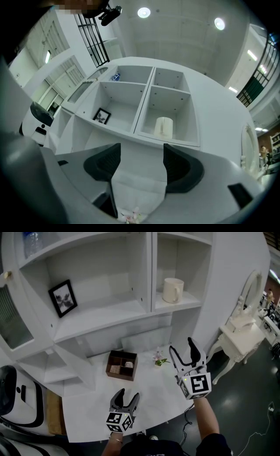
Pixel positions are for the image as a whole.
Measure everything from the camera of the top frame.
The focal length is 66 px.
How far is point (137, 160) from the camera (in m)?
0.40
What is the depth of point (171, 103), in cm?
46.1
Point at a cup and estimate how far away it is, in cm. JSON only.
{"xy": [164, 127], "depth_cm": 25.8}
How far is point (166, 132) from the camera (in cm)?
24.9
